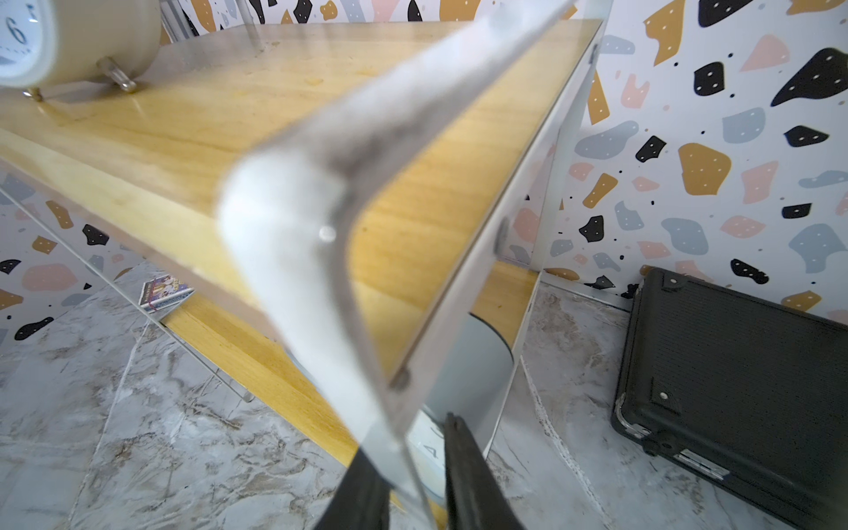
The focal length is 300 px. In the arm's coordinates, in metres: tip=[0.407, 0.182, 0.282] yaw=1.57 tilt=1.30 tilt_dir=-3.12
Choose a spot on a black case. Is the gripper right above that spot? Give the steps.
Black case: at (731, 392)
Where the gripper would land: (419, 432)
Gap right in the image: about 0.285 m
Gap up in the image: about 0.099 m
Image right, in the arm's axes = (cos(yaw), sin(yaw)) = (cos(1.57), sin(1.57)) = (0.001, 1.000)
Image up, in the arm's axes = (-sin(yaw), cos(yaw)) = (-1.000, 0.001)
Move = gap right * image right + gap up * image up = 0.285 * (0.001, 1.000) + 0.099 * (-1.000, 0.001) = (-0.099, 0.285) m
New position = tip + move = (0.407, 0.182) + (-0.099, 0.285) = (0.308, 0.467) m
Distance to move = sqrt((-0.099)^2 + 0.285^2) = 0.302 m
Lined up (within 0.02 m)? 0.302 >= 0.02, so no
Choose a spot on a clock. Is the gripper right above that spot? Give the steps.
Clock: at (66, 41)
Where the gripper would land: (419, 432)
Gap right in the image: about -0.145 m
Gap up in the image: about 0.114 m
Image right, in the arm's axes = (cos(yaw), sin(yaw)) = (cos(1.57), sin(1.57)) = (0.001, 1.000)
Image up, in the arm's axes = (-sin(yaw), cos(yaw)) = (-1.000, 0.001)
Move = gap right * image right + gap up * image up = -0.145 * (0.001, 1.000) + 0.114 * (-1.000, 0.001) = (-0.114, -0.145) m
New position = tip + move = (0.407, 0.182) + (-0.114, -0.145) = (0.293, 0.037) m
Distance to move = sqrt((-0.114)^2 + (-0.145)^2) = 0.184 m
Lined up (within 0.02 m)? 0.184 >= 0.02, so no
